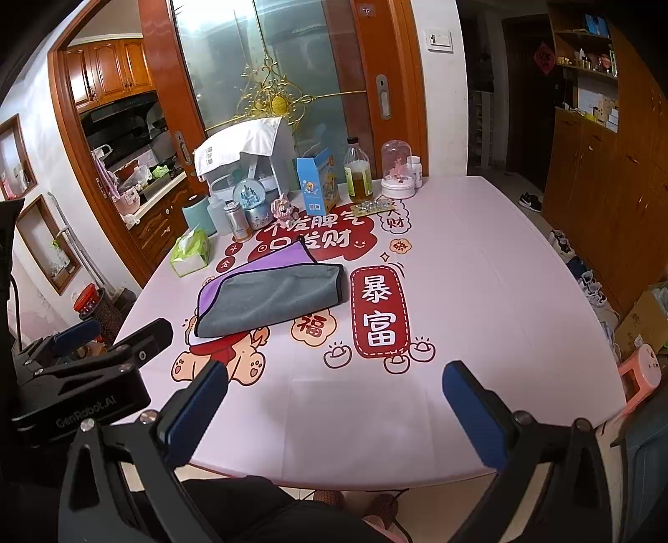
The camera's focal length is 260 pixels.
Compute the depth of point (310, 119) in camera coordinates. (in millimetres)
746
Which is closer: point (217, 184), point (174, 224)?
point (217, 184)
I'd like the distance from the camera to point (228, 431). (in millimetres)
321
